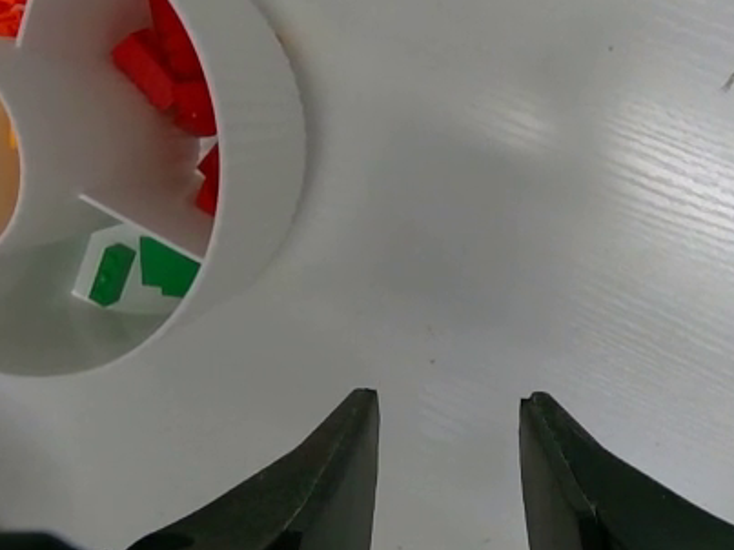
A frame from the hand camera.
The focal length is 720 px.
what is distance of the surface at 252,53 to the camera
Maybe 0.239 meters.
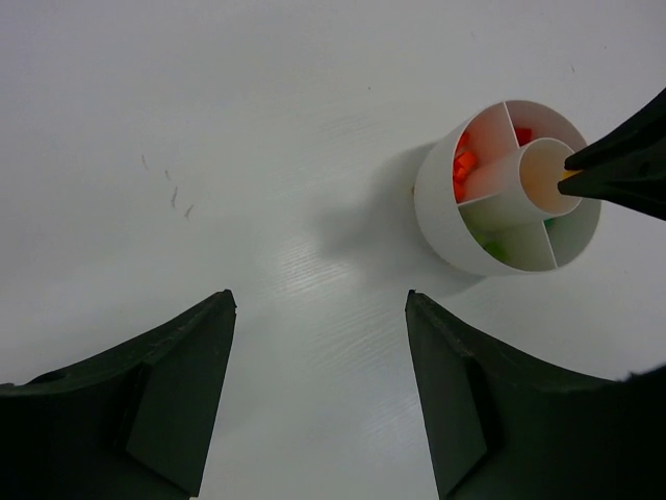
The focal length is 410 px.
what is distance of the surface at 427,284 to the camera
Maybe 0.404 meters.
